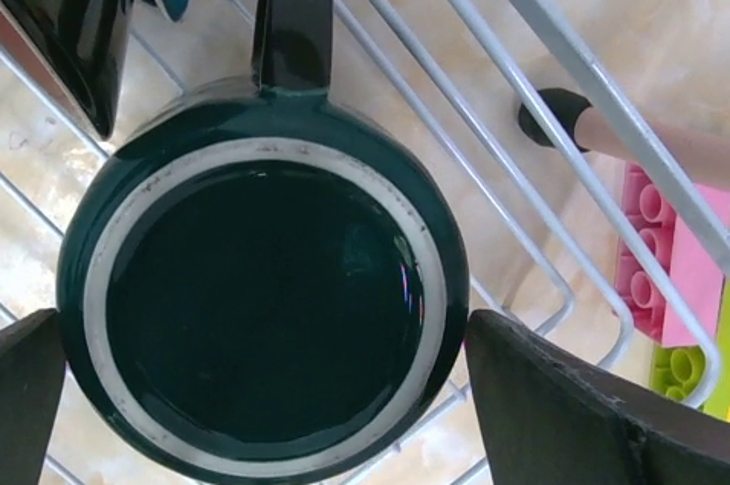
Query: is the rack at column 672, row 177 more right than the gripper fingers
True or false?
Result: true
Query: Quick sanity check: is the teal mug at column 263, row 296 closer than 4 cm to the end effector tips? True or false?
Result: true
